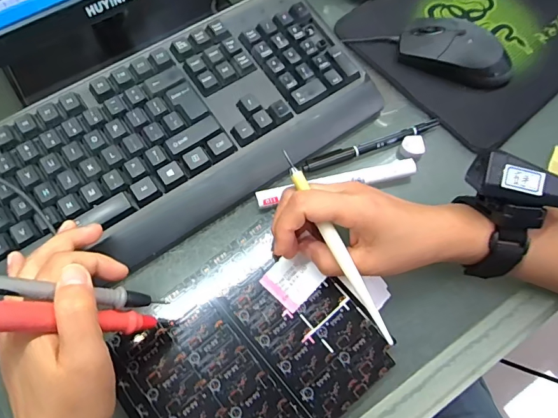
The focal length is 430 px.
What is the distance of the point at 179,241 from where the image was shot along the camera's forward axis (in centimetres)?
35.7

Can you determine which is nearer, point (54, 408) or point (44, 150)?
point (54, 408)

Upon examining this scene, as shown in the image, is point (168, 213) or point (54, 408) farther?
point (168, 213)

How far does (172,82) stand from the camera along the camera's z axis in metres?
0.371

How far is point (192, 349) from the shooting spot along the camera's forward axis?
0.316 m

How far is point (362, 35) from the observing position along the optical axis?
449 millimetres

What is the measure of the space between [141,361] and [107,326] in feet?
0.226

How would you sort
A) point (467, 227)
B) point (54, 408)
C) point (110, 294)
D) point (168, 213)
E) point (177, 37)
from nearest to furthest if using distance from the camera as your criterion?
point (54, 408) < point (110, 294) < point (467, 227) < point (168, 213) < point (177, 37)

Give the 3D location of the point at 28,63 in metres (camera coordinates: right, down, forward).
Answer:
(-0.228, -0.132, 0.383)

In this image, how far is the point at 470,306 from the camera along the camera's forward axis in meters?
0.349

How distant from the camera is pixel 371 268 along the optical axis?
30.5cm

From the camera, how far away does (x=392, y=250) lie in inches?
11.90

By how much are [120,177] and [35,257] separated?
0.093m

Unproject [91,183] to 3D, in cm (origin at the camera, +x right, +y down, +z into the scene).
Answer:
(-15.0, -2.0, 33.7)

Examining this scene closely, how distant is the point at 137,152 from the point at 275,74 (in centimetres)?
14.1

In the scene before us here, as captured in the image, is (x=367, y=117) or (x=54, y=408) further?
(x=367, y=117)

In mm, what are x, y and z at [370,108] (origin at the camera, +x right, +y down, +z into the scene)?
(88, -97, 413)

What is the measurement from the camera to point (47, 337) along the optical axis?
0.742ft

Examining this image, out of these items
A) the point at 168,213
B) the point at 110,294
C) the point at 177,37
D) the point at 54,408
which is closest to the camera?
the point at 54,408

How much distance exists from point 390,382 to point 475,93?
29.5 centimetres

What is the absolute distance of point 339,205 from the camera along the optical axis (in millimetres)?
288

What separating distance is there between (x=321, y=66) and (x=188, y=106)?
0.128 m

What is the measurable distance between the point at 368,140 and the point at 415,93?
0.078m
